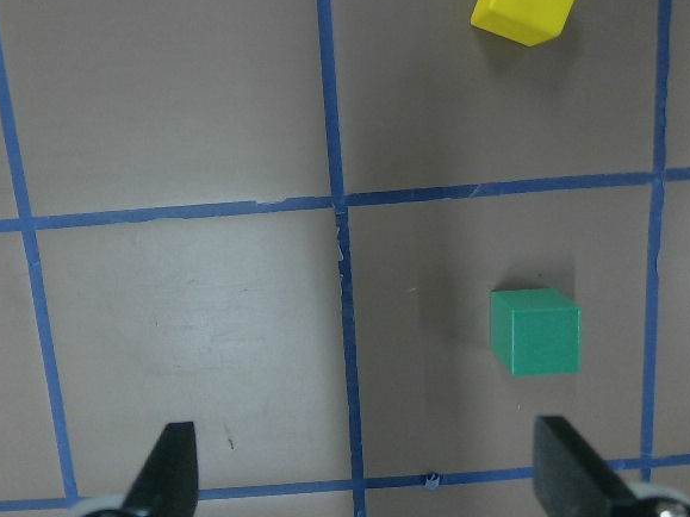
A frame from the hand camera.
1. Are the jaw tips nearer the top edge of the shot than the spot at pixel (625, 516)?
Yes.
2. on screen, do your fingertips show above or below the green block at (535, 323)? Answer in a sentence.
The fingertips appear below the green block at (535, 323) in the photo.
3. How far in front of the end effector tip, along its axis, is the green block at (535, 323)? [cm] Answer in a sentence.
The forward offset of the green block at (535, 323) from the gripper's fingertips along the gripper's axis is 22.3 cm.
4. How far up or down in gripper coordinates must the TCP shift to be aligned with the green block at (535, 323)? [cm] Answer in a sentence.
The TCP, moving up or down in the gripper frame to center on the green block at (535, 323), needs to go 3.0 cm down.
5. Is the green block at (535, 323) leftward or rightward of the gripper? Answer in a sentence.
The lateral correction needed for the green block at (535, 323) is to the right.
